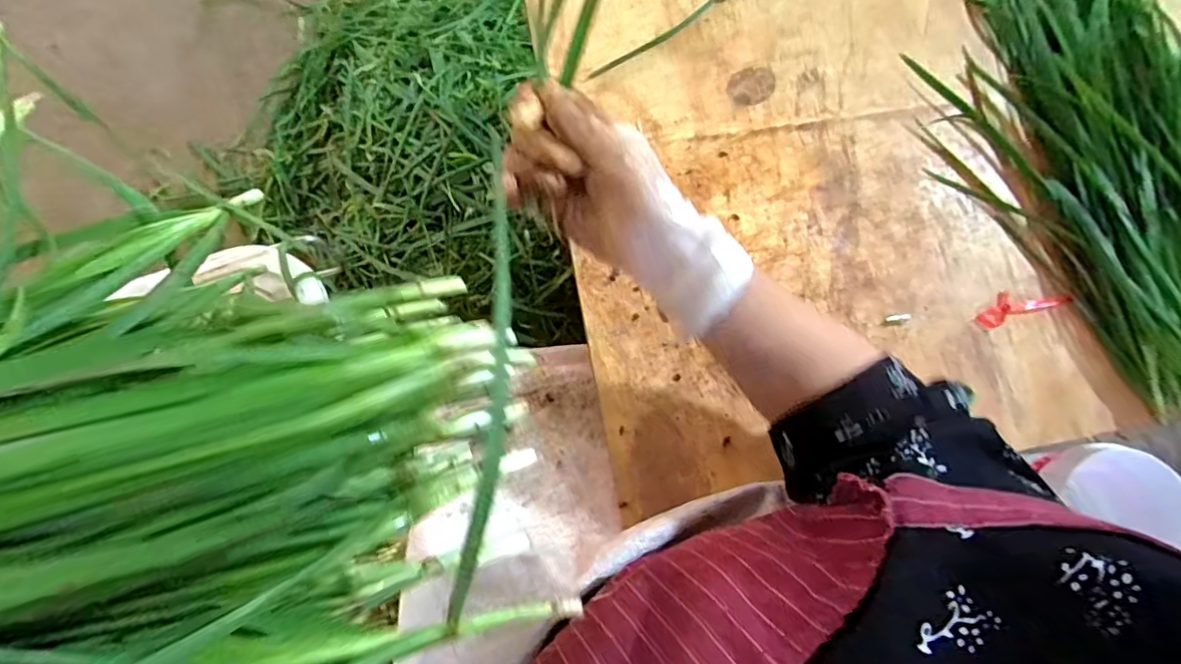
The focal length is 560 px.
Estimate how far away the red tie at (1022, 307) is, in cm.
47.6
